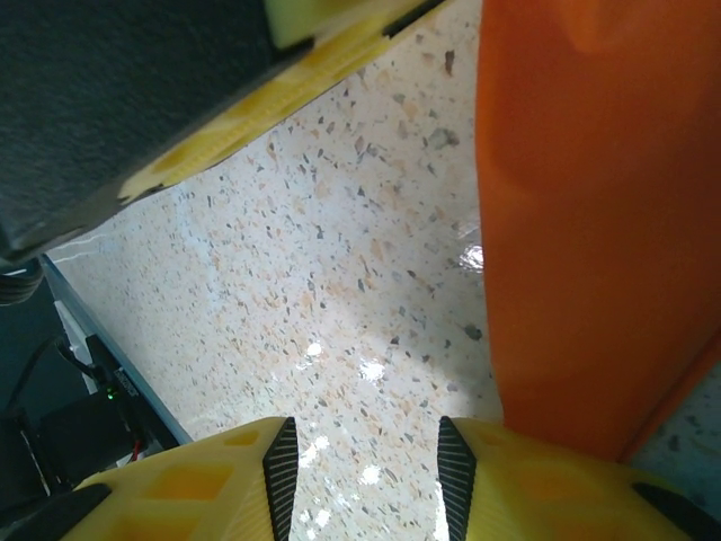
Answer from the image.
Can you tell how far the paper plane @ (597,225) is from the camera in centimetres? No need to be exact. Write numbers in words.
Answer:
Six centimetres.
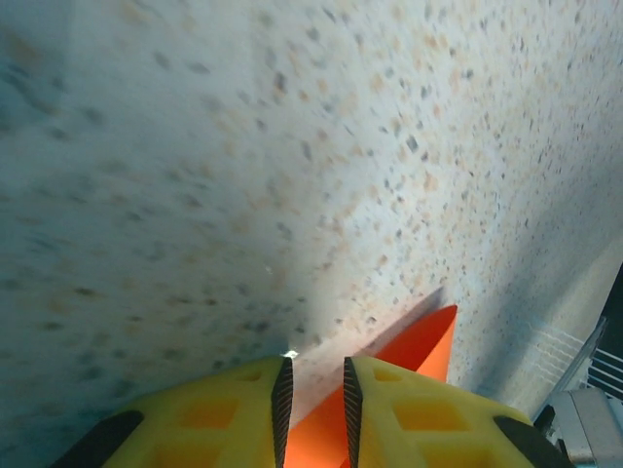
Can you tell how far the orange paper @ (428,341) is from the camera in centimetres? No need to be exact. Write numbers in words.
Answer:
Thirteen centimetres.
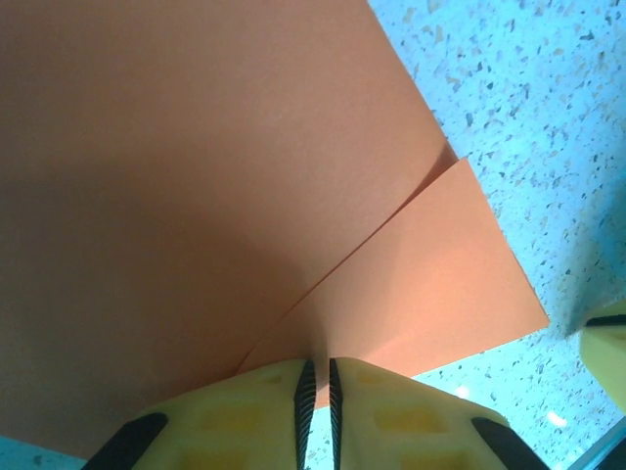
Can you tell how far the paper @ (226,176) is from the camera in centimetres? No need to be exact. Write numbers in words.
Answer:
Seven centimetres.
